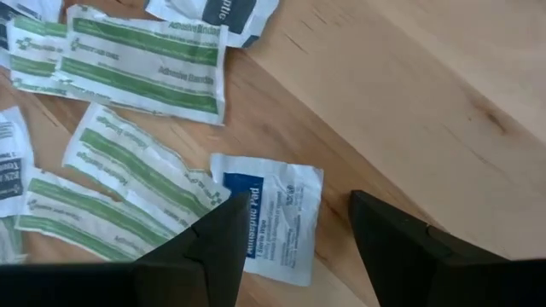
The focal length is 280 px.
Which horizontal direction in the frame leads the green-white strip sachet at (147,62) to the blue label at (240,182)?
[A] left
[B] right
[B] right
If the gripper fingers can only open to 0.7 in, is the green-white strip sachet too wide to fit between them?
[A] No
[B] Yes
[B] Yes
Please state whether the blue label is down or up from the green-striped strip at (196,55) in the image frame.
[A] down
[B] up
[A] down
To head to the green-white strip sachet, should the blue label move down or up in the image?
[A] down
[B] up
[B] up
